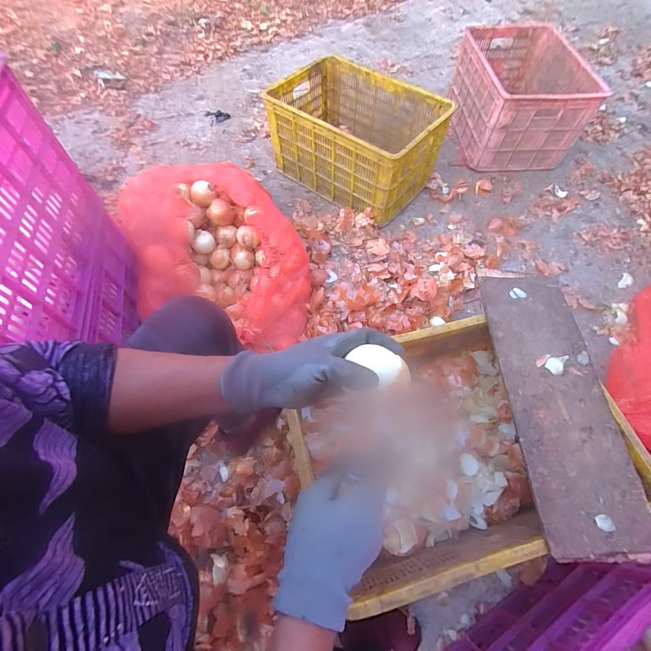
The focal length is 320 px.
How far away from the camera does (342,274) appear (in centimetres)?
99.9

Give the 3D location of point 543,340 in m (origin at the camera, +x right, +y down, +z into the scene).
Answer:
(0.396, 0.027, 0.573)

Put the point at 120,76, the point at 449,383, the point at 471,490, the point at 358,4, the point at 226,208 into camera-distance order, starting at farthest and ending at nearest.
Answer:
the point at 358,4, the point at 120,76, the point at 226,208, the point at 449,383, the point at 471,490

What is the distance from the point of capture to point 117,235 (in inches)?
32.69

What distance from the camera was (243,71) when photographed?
1560mm

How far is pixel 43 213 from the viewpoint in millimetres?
552

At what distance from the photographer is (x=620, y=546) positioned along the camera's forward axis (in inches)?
17.08

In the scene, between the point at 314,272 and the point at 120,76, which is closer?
the point at 314,272

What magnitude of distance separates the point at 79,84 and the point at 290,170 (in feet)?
3.911

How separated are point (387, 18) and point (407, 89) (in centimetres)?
140.4

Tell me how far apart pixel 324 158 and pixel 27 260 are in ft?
2.682

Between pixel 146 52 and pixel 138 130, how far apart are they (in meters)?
0.665

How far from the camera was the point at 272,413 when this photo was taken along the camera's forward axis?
2.565 feet

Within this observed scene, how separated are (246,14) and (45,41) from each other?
3.469 feet

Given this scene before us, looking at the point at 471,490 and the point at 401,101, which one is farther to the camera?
the point at 401,101

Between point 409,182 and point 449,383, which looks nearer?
point 449,383

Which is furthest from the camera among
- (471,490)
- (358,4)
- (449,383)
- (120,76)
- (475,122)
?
(358,4)

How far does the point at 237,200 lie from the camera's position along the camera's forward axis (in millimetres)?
857

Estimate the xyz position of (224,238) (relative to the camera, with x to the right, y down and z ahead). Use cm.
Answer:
(-28.1, -24.5, 89.2)

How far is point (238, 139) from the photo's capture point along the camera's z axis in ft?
4.310

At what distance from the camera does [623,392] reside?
691 millimetres

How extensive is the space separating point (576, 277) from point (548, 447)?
74.2cm

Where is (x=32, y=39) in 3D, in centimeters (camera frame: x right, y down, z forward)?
(-152.6, -148.8, 164.4)
